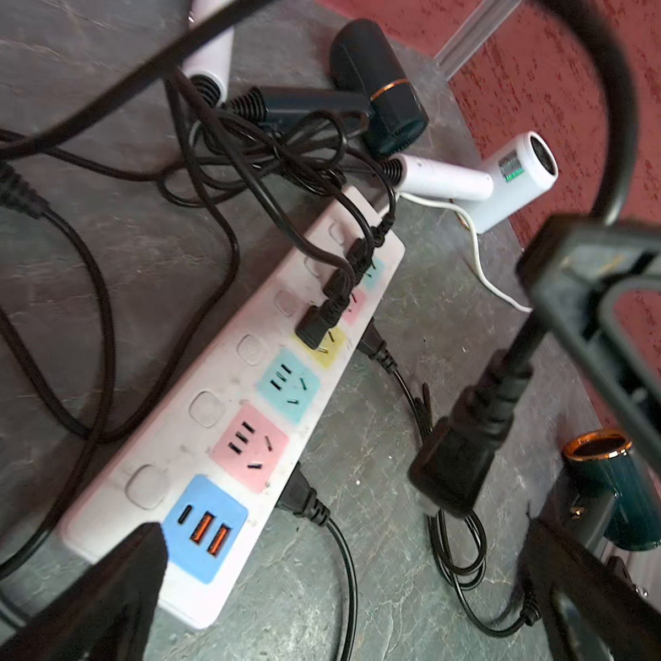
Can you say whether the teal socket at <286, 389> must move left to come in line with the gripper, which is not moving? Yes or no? no
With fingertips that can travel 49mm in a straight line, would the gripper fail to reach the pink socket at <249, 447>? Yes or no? yes
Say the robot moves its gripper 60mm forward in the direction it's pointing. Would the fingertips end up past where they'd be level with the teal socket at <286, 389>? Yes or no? no
